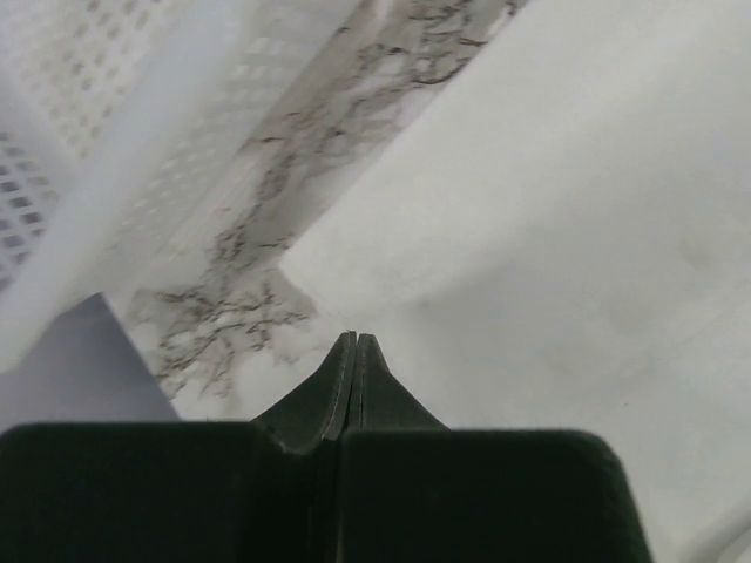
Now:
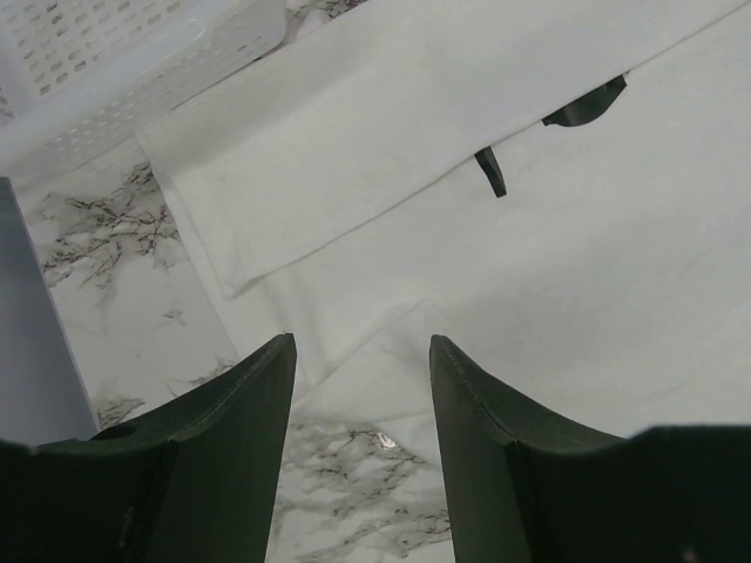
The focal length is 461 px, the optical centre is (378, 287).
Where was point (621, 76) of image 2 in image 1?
out of view
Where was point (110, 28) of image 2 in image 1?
[138, 59]
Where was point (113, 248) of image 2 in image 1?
[221, 346]
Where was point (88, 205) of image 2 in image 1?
[180, 298]
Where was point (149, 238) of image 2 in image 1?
[260, 328]
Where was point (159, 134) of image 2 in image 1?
[233, 187]
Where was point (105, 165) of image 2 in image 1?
[183, 244]
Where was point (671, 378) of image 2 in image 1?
out of view
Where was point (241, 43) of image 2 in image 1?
[308, 21]
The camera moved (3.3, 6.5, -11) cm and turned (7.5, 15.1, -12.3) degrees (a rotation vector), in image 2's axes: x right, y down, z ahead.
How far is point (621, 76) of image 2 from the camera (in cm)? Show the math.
Same point in image 1: out of view, so can't triangulate
Depth: about 27.1 cm
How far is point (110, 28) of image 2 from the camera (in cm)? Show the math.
Same point in image 1: (138, 59)
Lens distortion: small
Corrected for the turn = (138, 59) rotated by (-7.5, -15.1, 12.3) degrees = (39, 34)
Disparity in x = 39 - 110 = -71 px
Pixels from centre = 39 - 378 = -339 px
Depth = (focal length * move right - pixels from centre * move ahead) / disparity = (461 * 3.3 - (-339) * (-11)) / (-71) = (1521.3 - 3729) / (-71) = -2207.7 / (-71) = 31.1 cm
